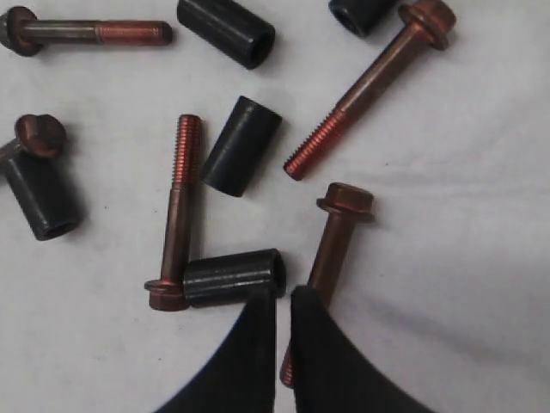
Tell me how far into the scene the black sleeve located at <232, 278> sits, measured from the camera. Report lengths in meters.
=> 0.149
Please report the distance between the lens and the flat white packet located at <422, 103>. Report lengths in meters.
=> no flat white packet visible
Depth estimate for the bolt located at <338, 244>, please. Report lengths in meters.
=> 0.145
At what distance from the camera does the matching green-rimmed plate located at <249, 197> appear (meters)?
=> can't see any matching green-rimmed plate
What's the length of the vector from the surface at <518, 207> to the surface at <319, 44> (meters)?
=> 0.091
